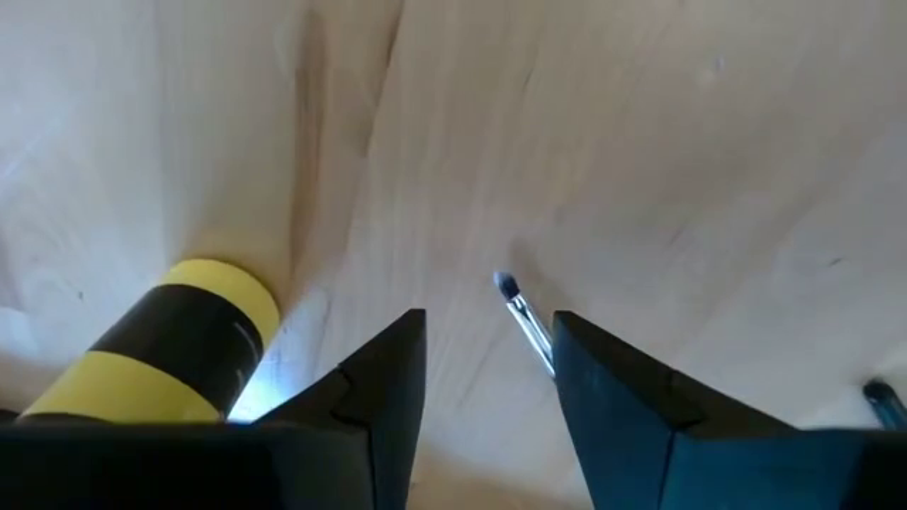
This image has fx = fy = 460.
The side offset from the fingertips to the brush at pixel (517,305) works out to 0.007 m right.
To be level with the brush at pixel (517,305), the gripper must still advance 0.014 m.
